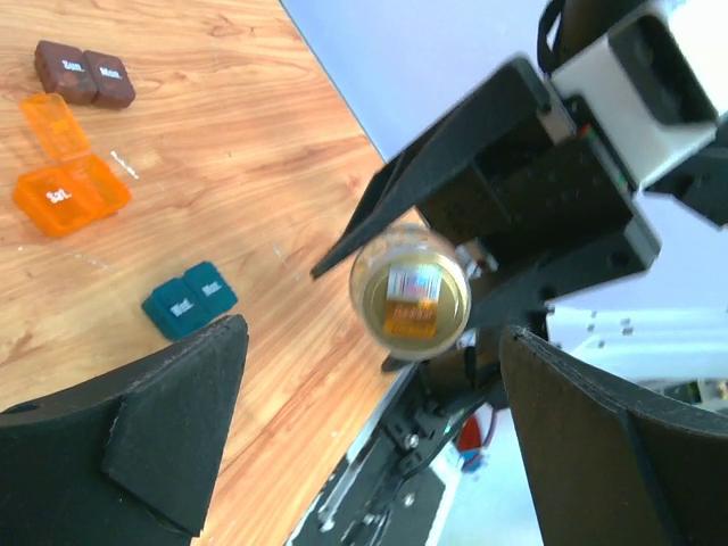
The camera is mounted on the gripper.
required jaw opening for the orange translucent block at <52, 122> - 0.028 meters
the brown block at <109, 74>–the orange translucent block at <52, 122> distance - 0.079 meters
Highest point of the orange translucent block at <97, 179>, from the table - 0.022 meters
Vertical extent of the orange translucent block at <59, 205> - 0.024 meters
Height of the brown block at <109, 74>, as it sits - 0.024 meters
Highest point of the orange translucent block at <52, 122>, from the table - 0.034 meters
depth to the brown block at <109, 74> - 0.336 meters
